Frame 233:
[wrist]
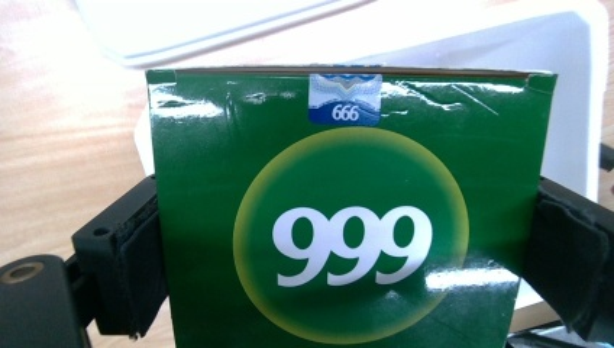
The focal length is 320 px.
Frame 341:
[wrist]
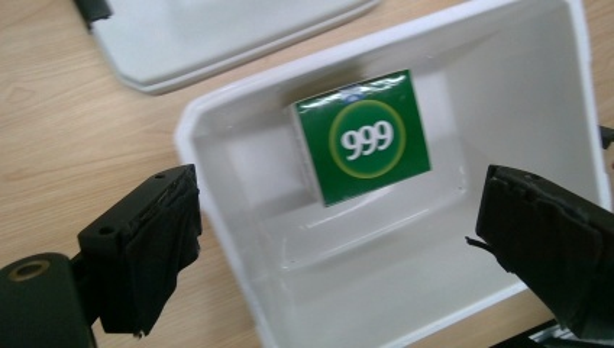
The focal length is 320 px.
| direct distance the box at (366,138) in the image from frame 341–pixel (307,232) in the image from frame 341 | 12.6 cm |
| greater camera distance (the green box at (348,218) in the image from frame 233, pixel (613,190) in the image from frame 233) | pixel (613,190) in the image from frame 233 |
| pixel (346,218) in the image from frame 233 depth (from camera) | 7.3 cm |
